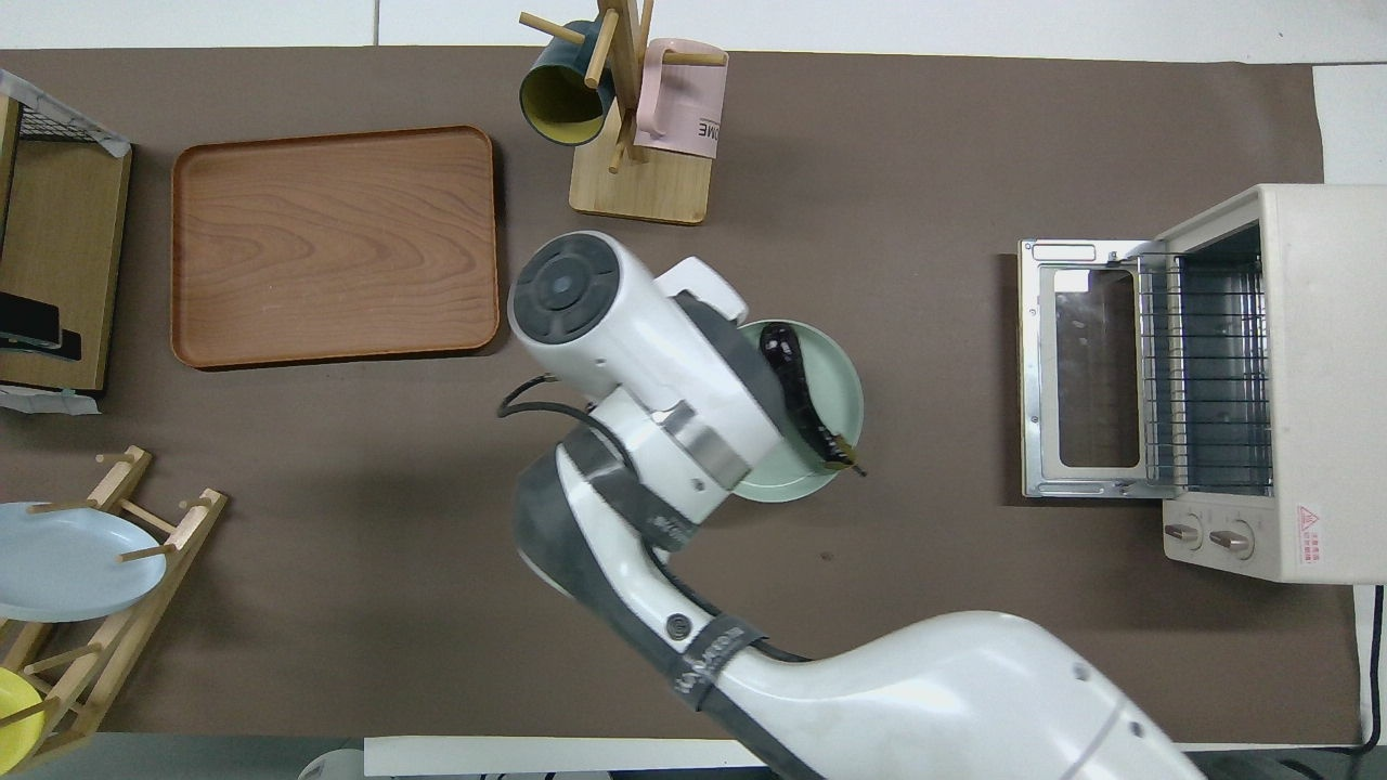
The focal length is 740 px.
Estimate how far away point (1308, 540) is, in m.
0.64
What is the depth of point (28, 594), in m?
0.68
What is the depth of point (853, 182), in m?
0.88
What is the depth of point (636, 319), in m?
0.40
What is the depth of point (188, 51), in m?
0.89
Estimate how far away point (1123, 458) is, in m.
0.84
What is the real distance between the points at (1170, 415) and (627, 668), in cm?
65.9
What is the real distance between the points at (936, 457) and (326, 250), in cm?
74.0
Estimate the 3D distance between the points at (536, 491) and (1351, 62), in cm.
108.9
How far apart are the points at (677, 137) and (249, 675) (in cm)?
73.5
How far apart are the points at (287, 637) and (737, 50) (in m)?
0.84
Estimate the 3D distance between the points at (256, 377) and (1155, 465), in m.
1.00
